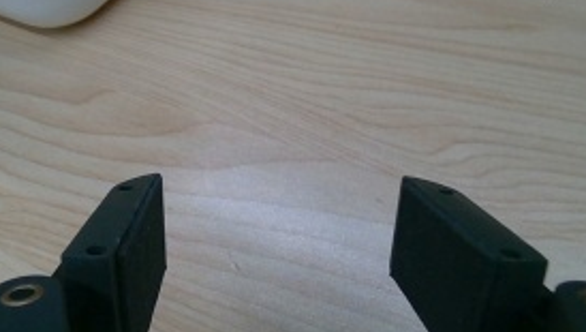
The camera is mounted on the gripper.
From where the picture was taken, point [238, 142] is about 188 mm away.
Out of point [443, 148] and point [403, 11], closest to the camera is point [443, 148].
From the lens, point [86, 243] is about 72 mm away.
Of the pair point [401, 39] and point [152, 230], the one farther out is point [401, 39].
The z-distance from the camera to point [22, 183] is 184 mm.
distance from point [403, 11] to point [152, 230] is roughly 174 mm
